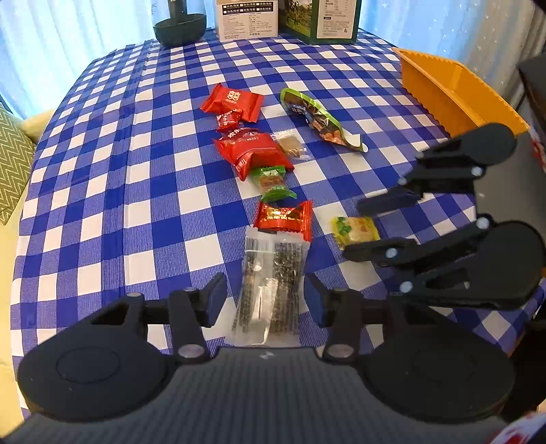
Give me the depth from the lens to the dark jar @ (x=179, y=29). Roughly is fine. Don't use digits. forty-two centimetres
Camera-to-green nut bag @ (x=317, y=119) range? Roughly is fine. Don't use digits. twenty-six centimetres
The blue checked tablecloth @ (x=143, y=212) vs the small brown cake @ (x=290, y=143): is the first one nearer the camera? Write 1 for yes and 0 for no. 1
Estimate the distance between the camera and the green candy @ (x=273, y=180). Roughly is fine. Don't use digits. twenty-two centimetres
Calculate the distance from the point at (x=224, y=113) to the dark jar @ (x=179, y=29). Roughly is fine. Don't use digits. thirty-four centimetres
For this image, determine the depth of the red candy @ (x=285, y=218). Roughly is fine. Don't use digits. twenty centimetres
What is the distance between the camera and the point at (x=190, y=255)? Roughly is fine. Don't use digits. twenty centimetres
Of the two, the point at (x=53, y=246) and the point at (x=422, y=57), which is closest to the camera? the point at (x=53, y=246)
